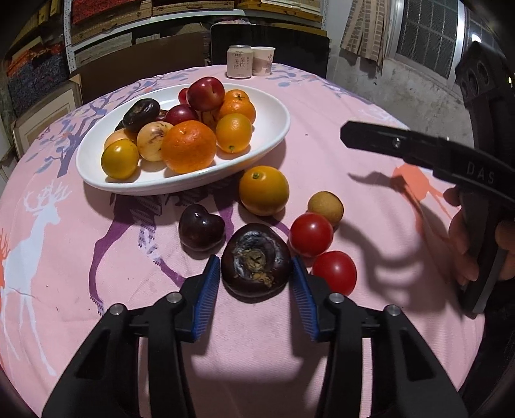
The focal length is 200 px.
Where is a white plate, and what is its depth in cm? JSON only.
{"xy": [267, 115], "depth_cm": 23.2}
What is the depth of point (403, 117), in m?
1.003
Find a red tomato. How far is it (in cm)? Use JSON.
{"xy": [310, 231], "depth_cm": 12.1}
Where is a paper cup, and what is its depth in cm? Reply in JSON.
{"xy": [263, 54], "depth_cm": 39.0}
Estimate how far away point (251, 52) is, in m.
0.369
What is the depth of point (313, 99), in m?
0.334
